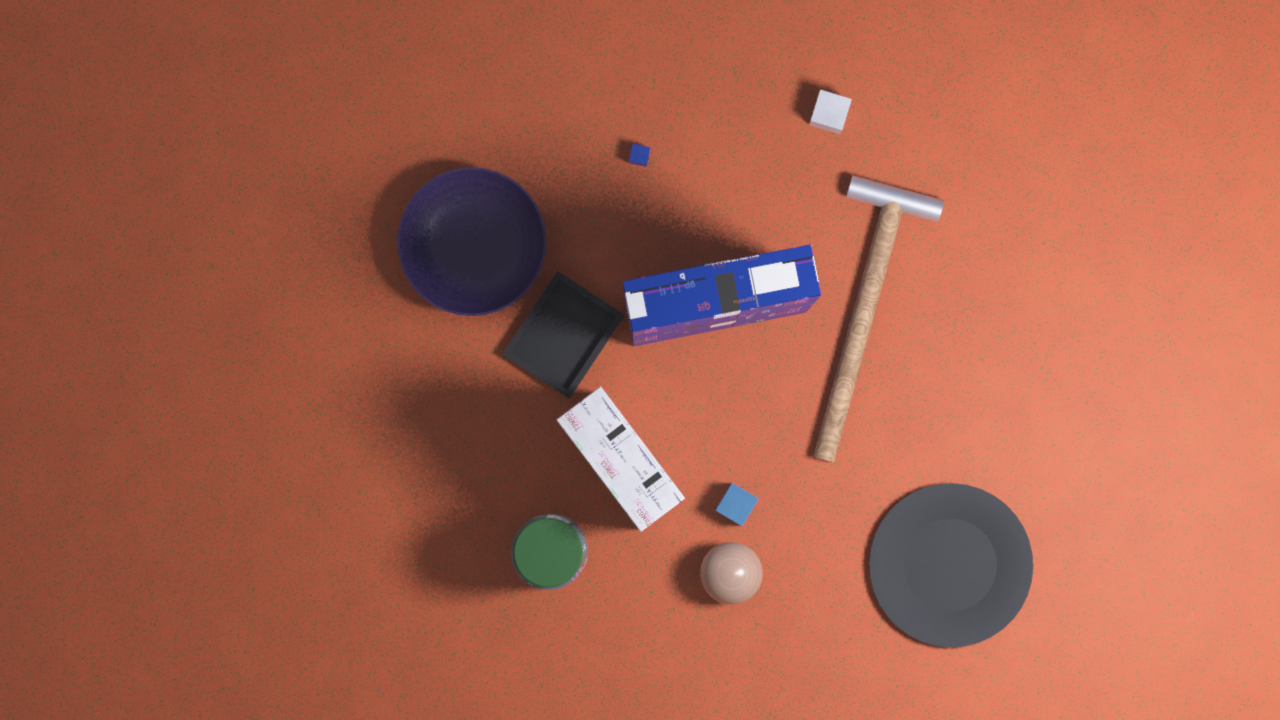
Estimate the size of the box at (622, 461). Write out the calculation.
Physical size ≈ 15.2 cm
Edge pixels: (578, 403), (662, 514)
Size in pixels = √((662 - 578)² + (514 - 403)²) = 139 px
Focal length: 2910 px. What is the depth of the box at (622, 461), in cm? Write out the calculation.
Distance from the camera = focal length × physical size / size in pixels = 2910 × 15.2 / 139 = 318.2 cm
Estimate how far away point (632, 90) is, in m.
3.40
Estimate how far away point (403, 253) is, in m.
3.36
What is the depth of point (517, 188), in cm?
336.1
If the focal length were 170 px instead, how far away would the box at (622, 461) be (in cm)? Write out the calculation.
Distance from the camera = focal length × physical size / size in pixels = 170 × 15.2 / 139 = 18.6 cm
